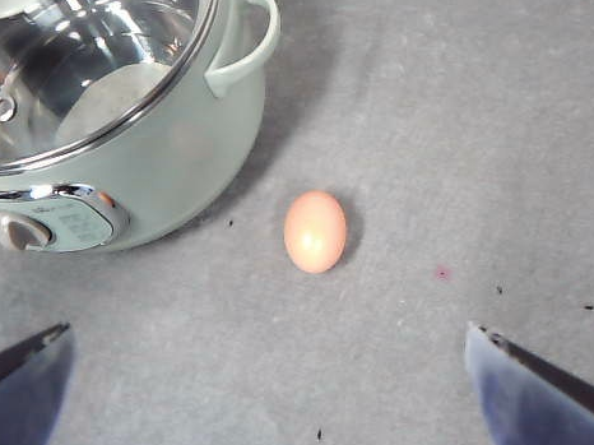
width across the egg - 0.041 metres
farther of the pot and the egg - the pot
the lid distance from lens - 0.436 metres
